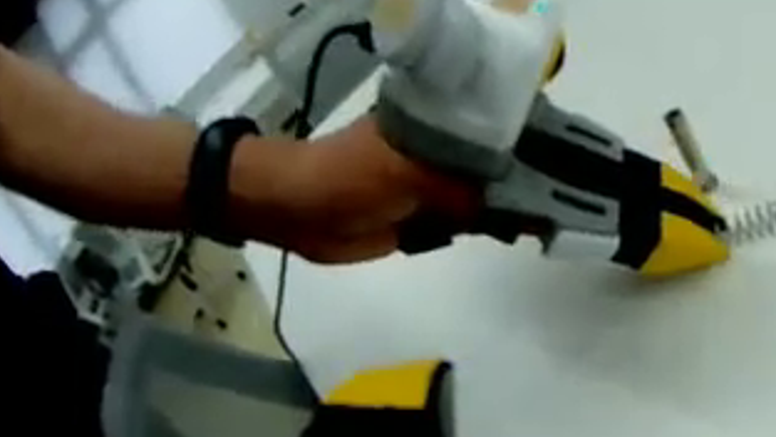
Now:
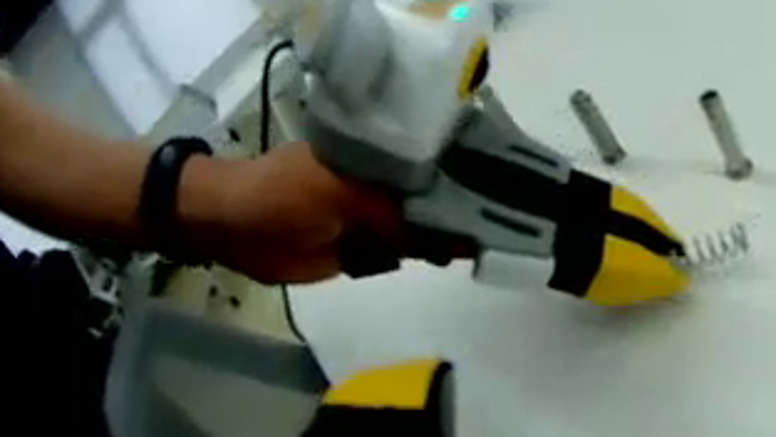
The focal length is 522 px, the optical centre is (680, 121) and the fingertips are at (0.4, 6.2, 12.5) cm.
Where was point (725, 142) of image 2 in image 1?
[692, 159]
